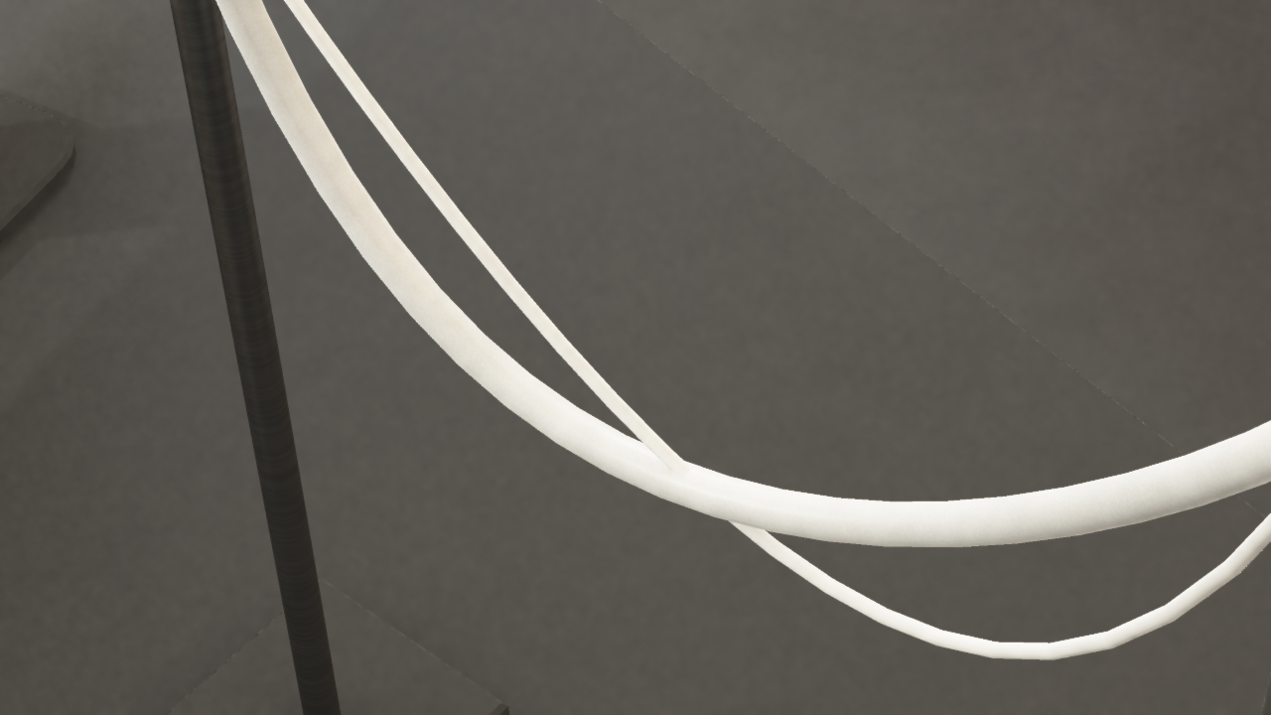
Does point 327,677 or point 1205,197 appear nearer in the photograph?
point 327,677

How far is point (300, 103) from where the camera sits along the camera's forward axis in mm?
760

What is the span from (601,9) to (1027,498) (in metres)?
0.681

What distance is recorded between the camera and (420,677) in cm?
102.0

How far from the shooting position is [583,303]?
1166 millimetres

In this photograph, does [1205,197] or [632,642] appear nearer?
[632,642]

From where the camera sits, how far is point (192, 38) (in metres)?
0.767

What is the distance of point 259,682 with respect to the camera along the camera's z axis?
102.0cm

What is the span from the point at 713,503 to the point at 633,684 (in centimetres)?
31.4

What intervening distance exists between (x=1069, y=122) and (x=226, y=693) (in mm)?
1307

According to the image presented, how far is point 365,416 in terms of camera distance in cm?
112.7

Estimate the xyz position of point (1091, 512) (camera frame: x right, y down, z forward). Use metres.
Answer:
(0.101, 0.034, 0.626)

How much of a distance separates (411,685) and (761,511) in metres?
0.328

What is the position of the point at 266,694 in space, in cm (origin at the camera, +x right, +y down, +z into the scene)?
(-13.2, 12.1, 101.7)

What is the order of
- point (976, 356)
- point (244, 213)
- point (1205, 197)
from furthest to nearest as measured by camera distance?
1. point (1205, 197)
2. point (976, 356)
3. point (244, 213)

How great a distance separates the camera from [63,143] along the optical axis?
122.5 centimetres

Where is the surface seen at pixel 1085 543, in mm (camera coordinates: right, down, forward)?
(171, 71, 1074)

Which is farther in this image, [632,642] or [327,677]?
[632,642]

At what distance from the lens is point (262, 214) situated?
3.957 feet

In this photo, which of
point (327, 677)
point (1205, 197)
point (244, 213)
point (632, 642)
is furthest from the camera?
point (1205, 197)

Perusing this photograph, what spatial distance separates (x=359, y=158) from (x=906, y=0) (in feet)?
3.738

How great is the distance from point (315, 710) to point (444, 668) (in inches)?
2.09

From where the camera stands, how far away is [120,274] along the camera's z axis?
1184 millimetres
